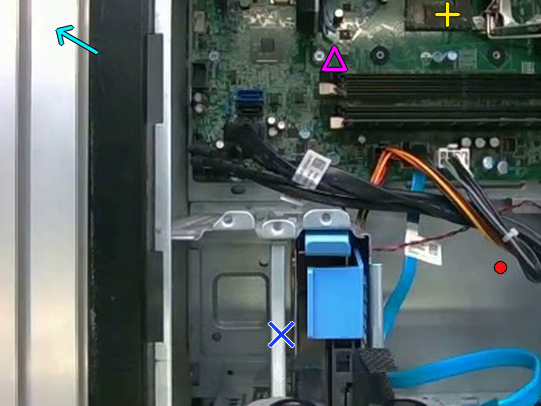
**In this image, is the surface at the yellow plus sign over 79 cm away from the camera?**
Nope

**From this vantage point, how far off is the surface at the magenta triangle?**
33.7 cm

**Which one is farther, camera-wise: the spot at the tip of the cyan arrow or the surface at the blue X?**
The spot at the tip of the cyan arrow

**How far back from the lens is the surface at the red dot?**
35.7 cm

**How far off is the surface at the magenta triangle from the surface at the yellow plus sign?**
7.7 cm

